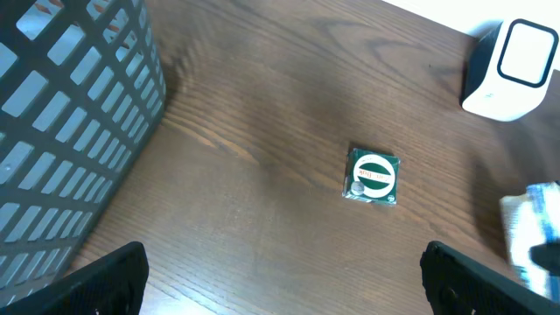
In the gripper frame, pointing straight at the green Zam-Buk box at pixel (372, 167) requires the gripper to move down.
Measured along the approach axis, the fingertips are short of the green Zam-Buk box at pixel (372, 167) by 0.253m.
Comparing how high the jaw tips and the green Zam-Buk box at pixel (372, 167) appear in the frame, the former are lower.
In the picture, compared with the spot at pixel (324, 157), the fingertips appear lower.
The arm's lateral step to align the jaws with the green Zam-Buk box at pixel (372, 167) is 0.116m to the right.
